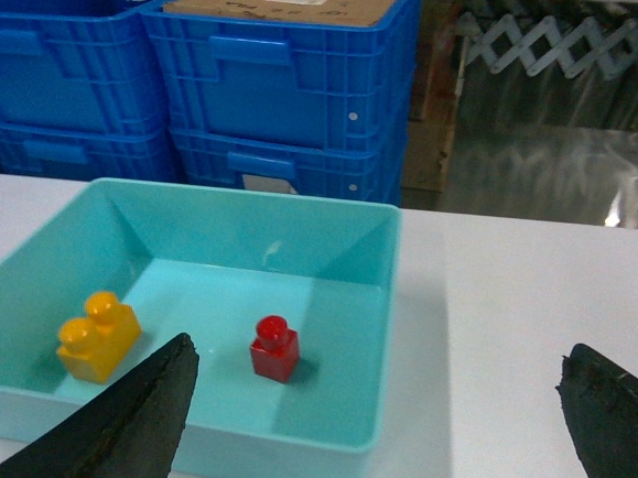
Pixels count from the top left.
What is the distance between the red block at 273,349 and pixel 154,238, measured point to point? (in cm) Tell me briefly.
I'd say 21.1 centimetres.
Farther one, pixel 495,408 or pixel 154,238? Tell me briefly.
Pixel 154,238, it's more distant.
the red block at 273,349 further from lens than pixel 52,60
nope
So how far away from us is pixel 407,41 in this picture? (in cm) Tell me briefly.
Somewhere near 69.0 centimetres.
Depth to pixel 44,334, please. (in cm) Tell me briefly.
The camera is 39.2 centimetres from pixel 44,334.
